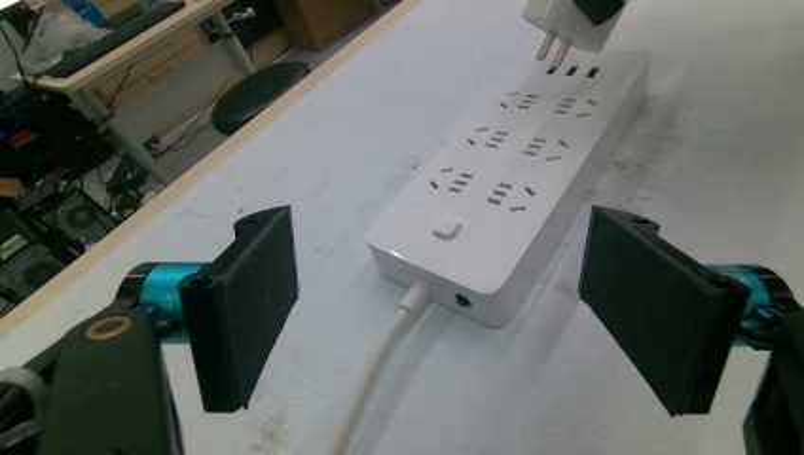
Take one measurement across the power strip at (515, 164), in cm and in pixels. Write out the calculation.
True size ≈ 8.4 cm
Edge pixels: (465, 133), (579, 205)
Apparent size = √((579 - 465)² + (205 - 133)²) = 135 px
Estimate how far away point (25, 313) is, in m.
0.332
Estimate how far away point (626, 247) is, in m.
0.090
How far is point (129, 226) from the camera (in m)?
0.380
